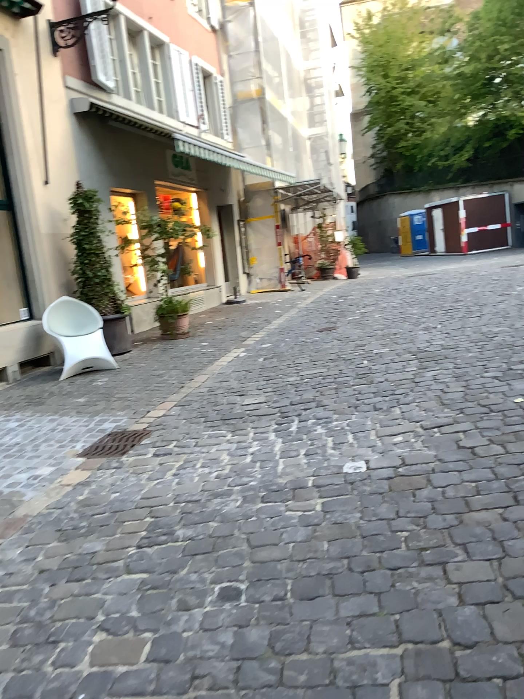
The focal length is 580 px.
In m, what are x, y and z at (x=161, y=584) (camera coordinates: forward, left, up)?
(2.37, 0.41, -0.99)

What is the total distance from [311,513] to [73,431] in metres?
2.56

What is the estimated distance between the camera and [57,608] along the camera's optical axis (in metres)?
2.34

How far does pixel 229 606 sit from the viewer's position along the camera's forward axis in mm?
2150

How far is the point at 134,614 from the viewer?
7.23ft

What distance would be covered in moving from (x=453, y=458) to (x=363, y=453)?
529 millimetres

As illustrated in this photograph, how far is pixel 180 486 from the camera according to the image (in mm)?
3338

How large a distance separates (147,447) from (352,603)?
2.41 metres

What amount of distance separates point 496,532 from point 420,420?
1422mm

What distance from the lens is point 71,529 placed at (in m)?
3.03

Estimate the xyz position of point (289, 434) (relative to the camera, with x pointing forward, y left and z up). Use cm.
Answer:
(393, -19, -63)

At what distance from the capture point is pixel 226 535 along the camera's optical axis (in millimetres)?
2664

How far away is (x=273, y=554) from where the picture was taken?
2436 millimetres

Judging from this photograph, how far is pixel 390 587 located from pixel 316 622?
30 centimetres

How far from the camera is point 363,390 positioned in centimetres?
458

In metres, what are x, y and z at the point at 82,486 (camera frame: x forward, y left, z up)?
(3.58, 1.11, -0.89)

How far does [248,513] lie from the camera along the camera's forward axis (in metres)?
2.84
